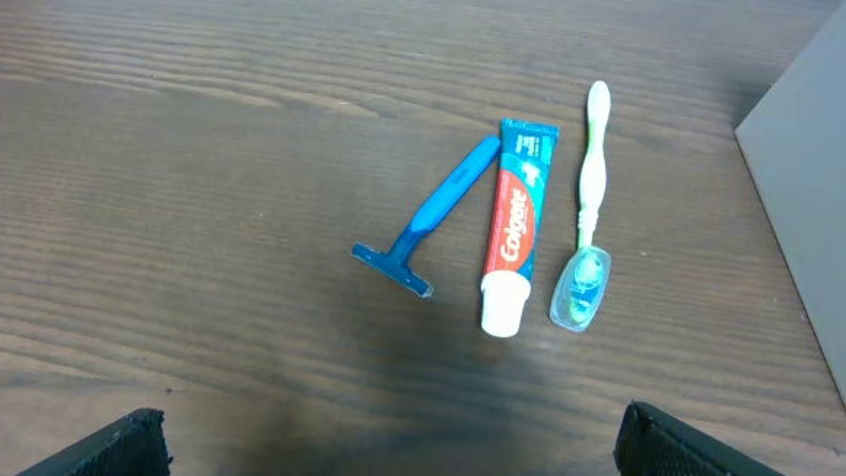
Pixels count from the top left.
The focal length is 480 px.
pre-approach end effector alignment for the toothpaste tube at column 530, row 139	Right 8.5 centimeters; up 1.7 centimeters.
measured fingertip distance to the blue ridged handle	16.0 centimeters.
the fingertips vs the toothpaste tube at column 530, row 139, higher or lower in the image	Lower.
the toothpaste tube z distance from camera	27.1 centimeters.
